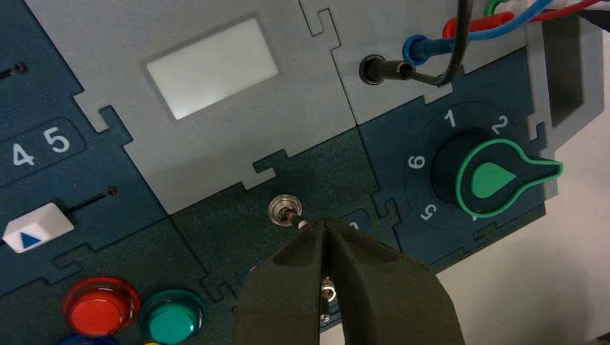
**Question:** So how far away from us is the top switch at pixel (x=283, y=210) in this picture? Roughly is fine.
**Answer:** 16 cm.

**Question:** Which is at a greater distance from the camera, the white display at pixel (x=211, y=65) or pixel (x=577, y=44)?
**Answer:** Pixel (x=577, y=44).

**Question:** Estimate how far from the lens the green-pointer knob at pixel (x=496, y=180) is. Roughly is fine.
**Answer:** 16 cm.

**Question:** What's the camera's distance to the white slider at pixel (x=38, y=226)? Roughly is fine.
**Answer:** 12 cm.

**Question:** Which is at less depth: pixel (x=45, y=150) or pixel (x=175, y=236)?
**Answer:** Pixel (x=45, y=150).

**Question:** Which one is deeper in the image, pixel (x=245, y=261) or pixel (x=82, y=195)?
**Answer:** Pixel (x=245, y=261).

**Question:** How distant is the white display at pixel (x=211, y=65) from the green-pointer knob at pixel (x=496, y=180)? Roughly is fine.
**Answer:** 15 cm.

